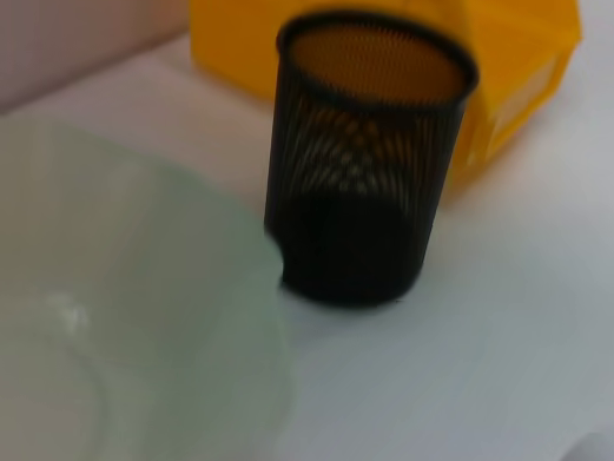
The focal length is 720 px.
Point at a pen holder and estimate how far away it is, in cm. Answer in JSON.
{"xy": [371, 173], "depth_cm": 28.7}
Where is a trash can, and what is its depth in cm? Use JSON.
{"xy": [354, 232], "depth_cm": 30.4}
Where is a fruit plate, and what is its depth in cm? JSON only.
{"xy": [130, 350], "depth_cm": 28.9}
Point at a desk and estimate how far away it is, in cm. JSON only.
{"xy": [495, 350], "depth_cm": 32.4}
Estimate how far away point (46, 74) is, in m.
0.419
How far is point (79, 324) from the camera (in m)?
0.295
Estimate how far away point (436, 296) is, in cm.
34.5
